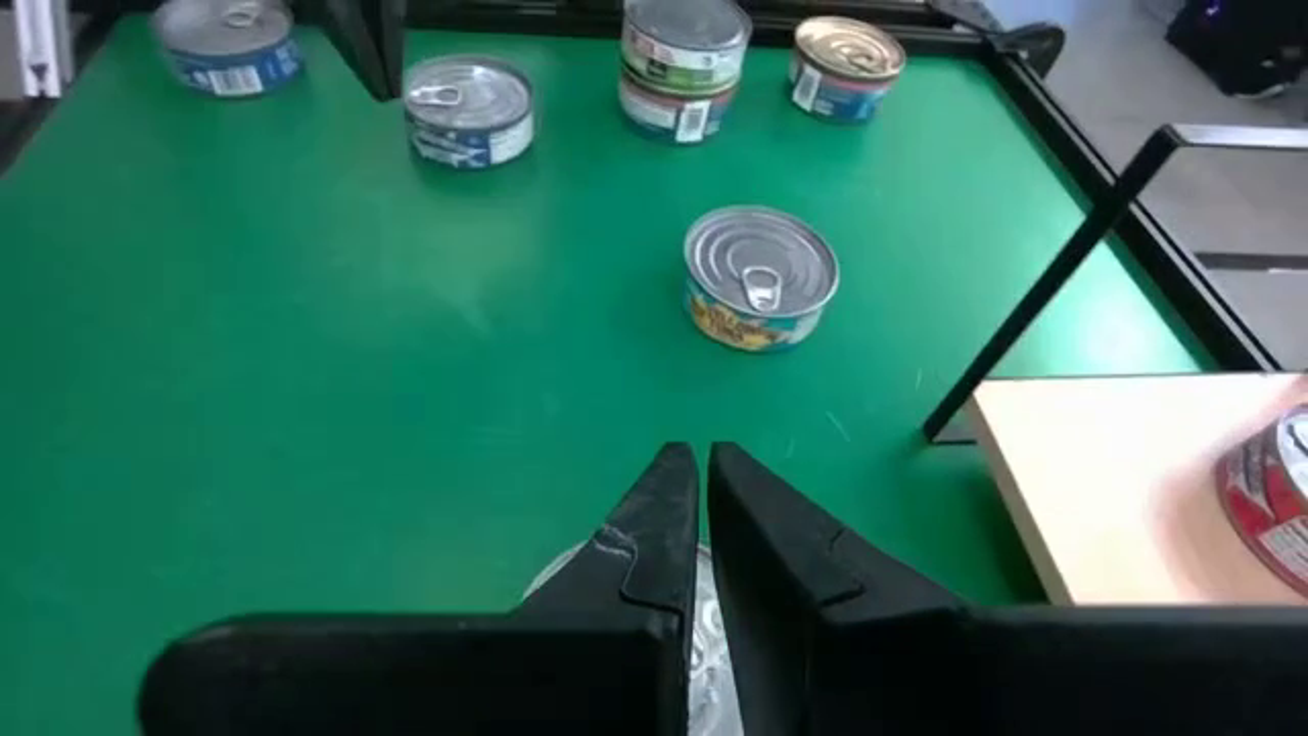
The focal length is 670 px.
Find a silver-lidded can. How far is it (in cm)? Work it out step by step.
Location: (683, 33)
Endpoints: (622, 48), (744, 48)
Apparent span = 744 − 622 = 122 px
Real span ≈ 8.1 cm
Depth = focal length × real span / apparent span = 670 × 8.1 / 122 = 44.5 cm
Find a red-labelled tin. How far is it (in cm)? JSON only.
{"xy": [1264, 467], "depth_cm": 26.7}
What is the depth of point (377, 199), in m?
0.414
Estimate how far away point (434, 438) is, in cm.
31.6
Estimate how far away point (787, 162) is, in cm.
48.3
